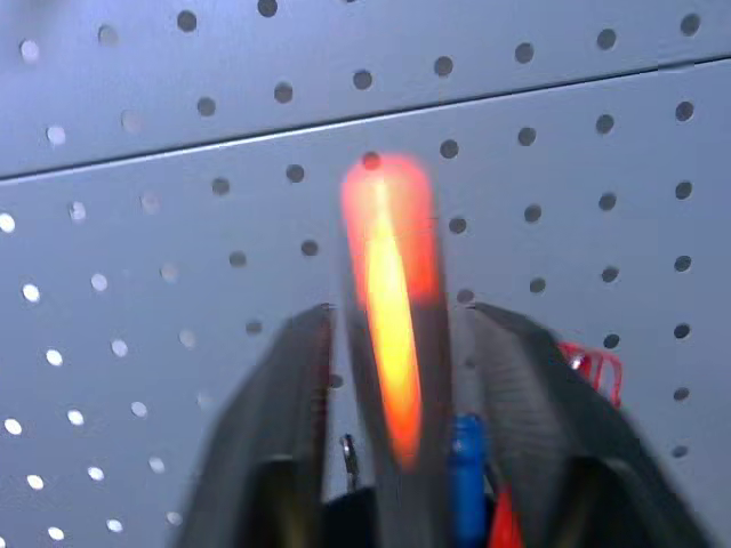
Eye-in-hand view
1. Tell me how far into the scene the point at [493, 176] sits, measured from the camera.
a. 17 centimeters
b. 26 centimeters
a
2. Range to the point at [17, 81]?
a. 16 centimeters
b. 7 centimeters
a
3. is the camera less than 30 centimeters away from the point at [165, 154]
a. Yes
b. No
a
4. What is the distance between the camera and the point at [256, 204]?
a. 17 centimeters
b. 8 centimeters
a
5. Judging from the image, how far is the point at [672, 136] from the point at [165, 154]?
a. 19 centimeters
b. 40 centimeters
a
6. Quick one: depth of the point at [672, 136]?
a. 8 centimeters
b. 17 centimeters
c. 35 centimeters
b
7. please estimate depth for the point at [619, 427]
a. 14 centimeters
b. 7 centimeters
b
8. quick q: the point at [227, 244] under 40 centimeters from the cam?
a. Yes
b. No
a
